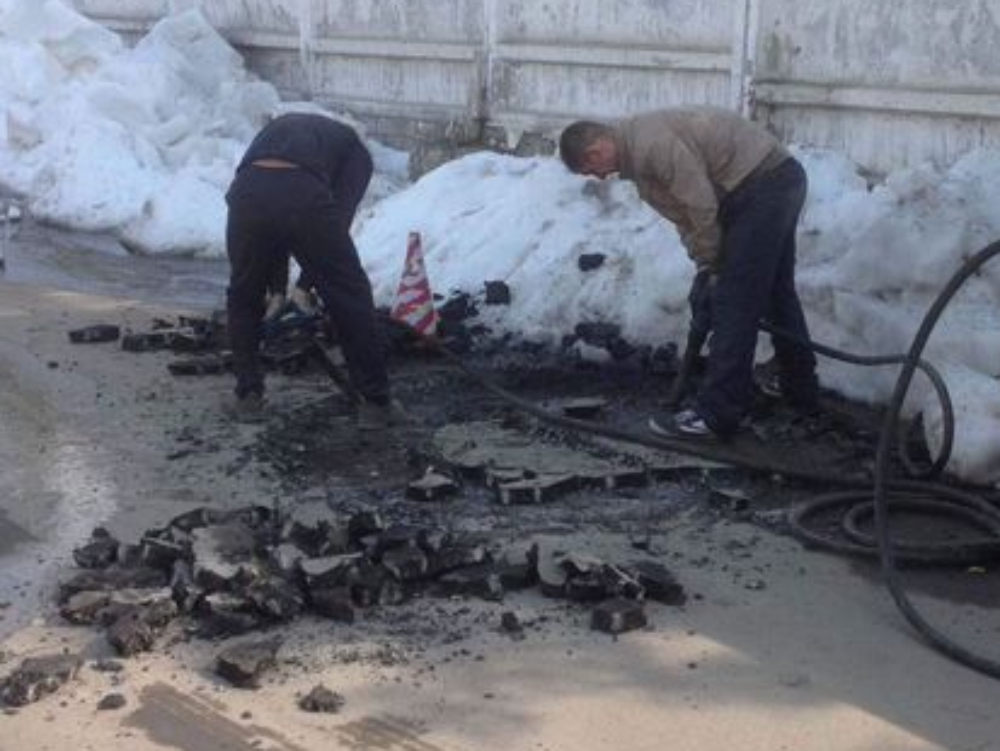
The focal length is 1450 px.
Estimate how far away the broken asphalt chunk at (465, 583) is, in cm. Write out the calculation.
Opposite edges: (435, 580), (504, 587)
Physical size ≈ 24.3 cm
Size in the image = sqrt((504 - 435)^2 + (587 - 580)^2) = 69 px
Distance from the camera = focal length * physical size / size in the image = 1450 * 24.3 / 69 = 510.7 cm
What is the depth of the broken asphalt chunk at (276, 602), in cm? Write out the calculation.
Opposite edges: (243, 598), (302, 598)
Physical size ≈ 19.7 cm
Size in the image = 302 - 243 = 59 px
Distance from the camera = focal length * physical size / size in the image = 1450 * 19.7 / 59 = 484.2 cm
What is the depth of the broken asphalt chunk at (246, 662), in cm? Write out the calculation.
Opposite edges: (213, 662), (276, 662)
Physical size ≈ 19.1 cm
Size in the image = 276 - 213 = 63 px
Distance from the camera = focal length * physical size / size in the image = 1450 * 19.1 / 63 = 439.6 cm
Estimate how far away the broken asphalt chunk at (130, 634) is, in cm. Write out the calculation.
Opposite edges: (106, 633), (161, 633)
Physical size ≈ 17.2 cm
Size in the image = 161 - 106 = 55 px
Distance from the camera = focal length * physical size / size in the image = 1450 * 17.2 / 55 = 453.5 cm
